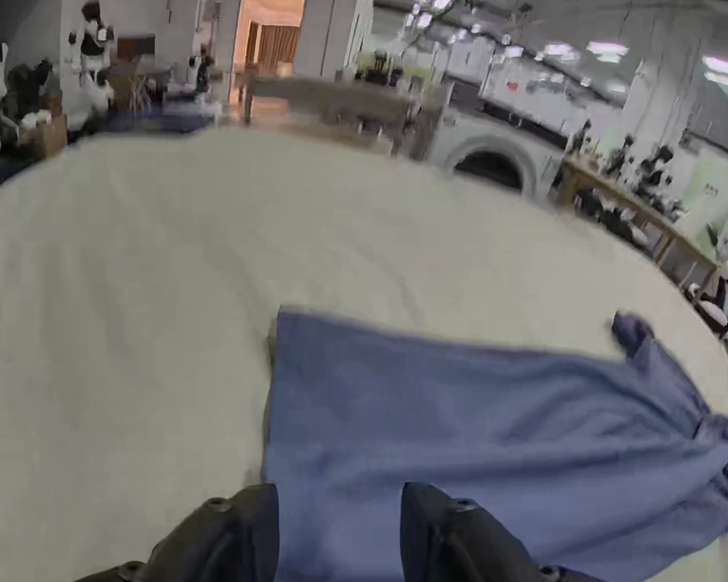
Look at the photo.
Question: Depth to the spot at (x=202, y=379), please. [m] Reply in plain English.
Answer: The camera is separated from the spot at (x=202, y=379) by 0.216 metres.

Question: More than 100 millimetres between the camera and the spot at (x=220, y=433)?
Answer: Yep.

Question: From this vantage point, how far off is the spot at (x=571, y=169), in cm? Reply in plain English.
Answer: In this image, the depth of the spot at (x=571, y=169) is roughly 131.4 centimetres.

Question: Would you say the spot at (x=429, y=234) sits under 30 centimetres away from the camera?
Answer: Nope.

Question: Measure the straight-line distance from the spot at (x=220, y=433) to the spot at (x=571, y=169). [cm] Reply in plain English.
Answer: From the spot at (x=220, y=433) to the spot at (x=571, y=169) it is 168.1 centimetres.

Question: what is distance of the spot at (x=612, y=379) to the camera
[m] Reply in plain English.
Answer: The spot at (x=612, y=379) appears at a camera distance of 0.332 metres.

